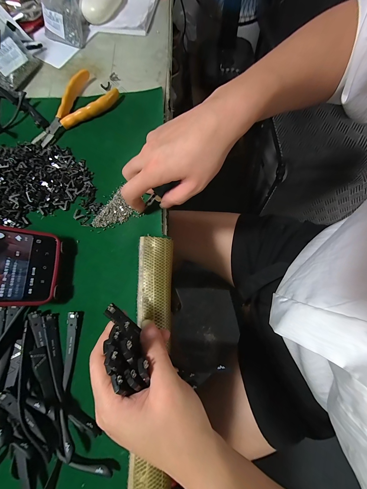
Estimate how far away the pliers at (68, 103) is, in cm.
31.5
